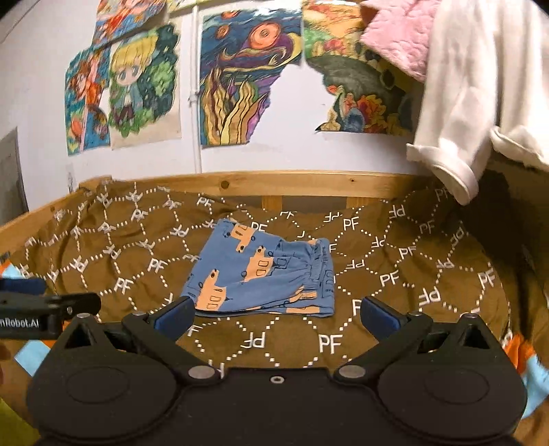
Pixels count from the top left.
pixel (125, 271) range from camera: 396 mm
pixel (329, 209) depth: 567 mm
nearest to cam (pixel (285, 38)|pixel (260, 352)): Pixel (260, 352)
pixel (329, 209) to pixel (461, 128) straight line: 351 mm
measured depth of pixel (440, 381): 45 mm
pixel (461, 128) camera range: 247 mm
